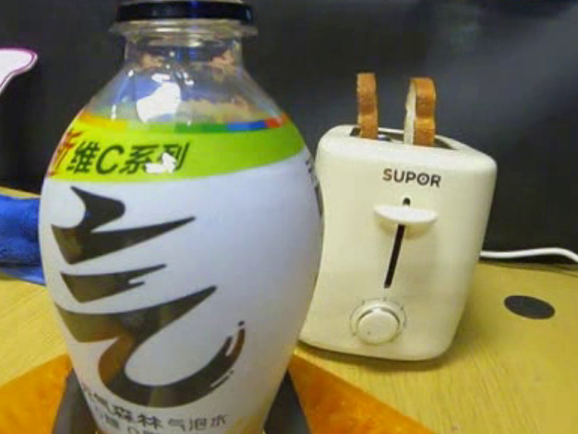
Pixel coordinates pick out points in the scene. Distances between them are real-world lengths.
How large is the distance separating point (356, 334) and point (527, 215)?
316 millimetres

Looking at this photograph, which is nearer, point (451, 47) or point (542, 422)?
point (542, 422)

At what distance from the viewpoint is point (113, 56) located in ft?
1.840

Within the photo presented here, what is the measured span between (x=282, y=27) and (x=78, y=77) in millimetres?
295

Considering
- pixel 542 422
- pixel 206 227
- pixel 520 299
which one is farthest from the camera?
pixel 520 299

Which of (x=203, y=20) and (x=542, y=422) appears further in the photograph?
(x=542, y=422)

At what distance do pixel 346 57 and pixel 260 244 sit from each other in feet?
1.553

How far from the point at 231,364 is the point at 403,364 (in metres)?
0.271

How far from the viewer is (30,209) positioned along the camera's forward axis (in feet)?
1.291

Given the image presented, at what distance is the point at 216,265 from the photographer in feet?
0.251

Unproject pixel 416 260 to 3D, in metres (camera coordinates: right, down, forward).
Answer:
(0.080, 0.032, 0.291)

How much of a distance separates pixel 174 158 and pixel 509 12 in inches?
19.85

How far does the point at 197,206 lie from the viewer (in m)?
0.074

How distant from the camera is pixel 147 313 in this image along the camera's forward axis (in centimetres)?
7.7

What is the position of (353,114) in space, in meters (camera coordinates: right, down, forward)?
(0.076, -0.128, 0.527)

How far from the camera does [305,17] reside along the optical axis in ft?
1.625

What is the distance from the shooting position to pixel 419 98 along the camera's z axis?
34.6cm

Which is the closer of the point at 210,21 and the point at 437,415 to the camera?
the point at 210,21

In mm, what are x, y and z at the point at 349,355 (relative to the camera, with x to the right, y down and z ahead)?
(47, 114, 336)

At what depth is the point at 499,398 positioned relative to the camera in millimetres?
282

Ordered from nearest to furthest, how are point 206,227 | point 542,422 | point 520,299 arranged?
point 206,227
point 542,422
point 520,299

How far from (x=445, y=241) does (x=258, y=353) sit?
0.219 m

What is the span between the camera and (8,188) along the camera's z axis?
66.3cm
